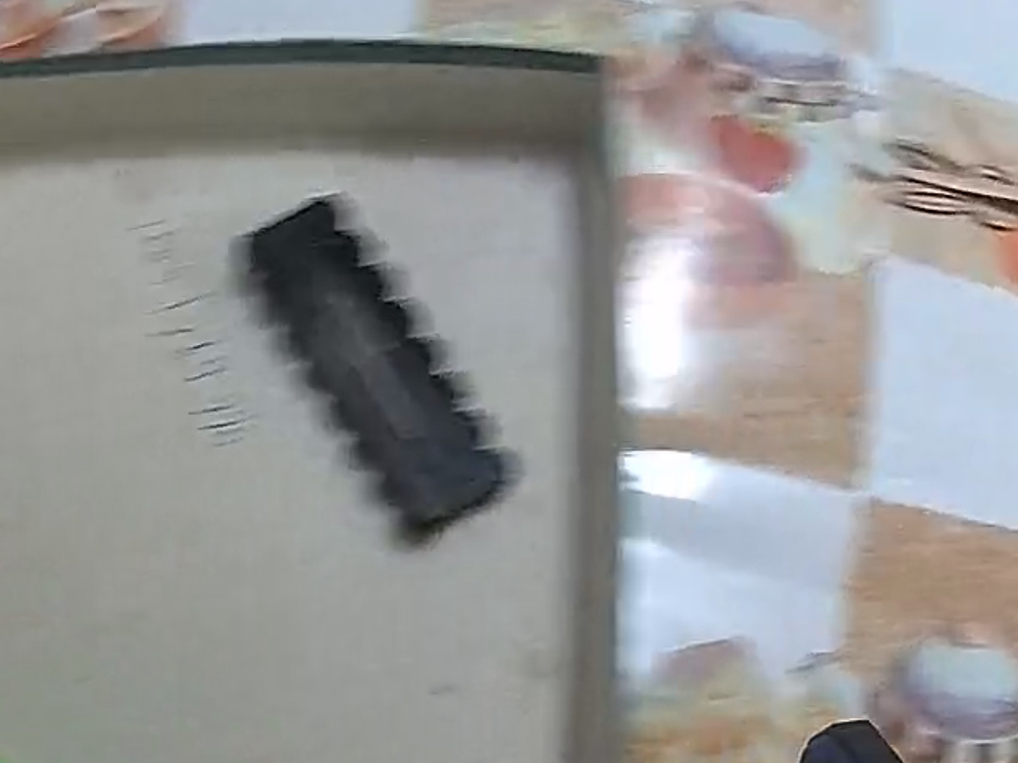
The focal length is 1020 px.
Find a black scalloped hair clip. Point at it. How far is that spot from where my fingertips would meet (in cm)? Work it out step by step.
Where the fingertips would meet: pixel (367, 699), depth: about 13.1 cm
Black scalloped hair clip: pixel (356, 337), depth: about 20.3 cm
Forward = object depth - fingertip depth = 20.3 - 13.1 = 7.2 cm
Right of the fingertips: about -0.2 cm
Down from the fingertips: about -5.4 cm
Straight-line distance = sqrt(forward^2 + right^2 + down^2) = sqrt(7.2^2 + (-0.2)^2 + (-5.4)^2) = 9.0 cm
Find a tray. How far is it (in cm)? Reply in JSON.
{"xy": [33, 492], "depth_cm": 21.0}
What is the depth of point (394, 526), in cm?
19.9
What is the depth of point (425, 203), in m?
0.22
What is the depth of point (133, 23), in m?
0.24
